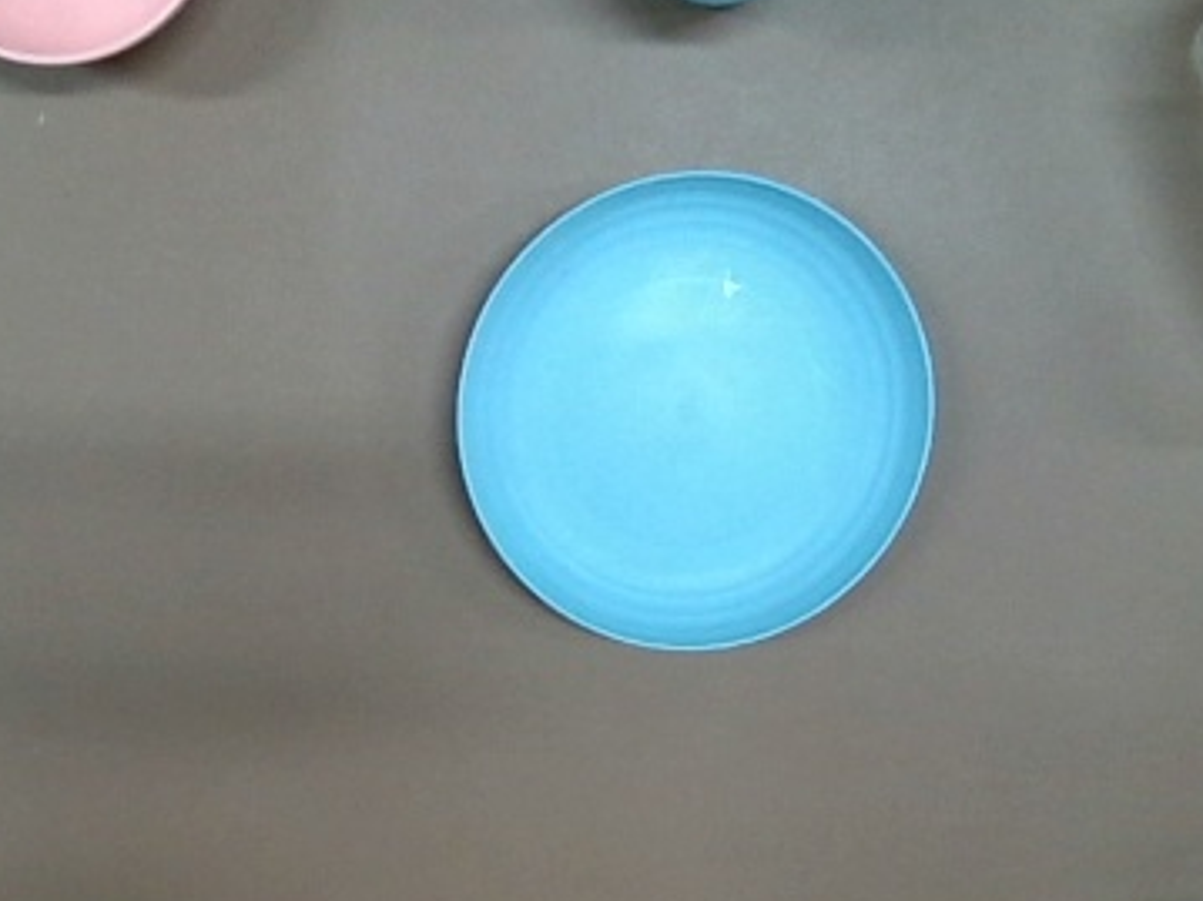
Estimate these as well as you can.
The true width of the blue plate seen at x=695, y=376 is 7.9in.
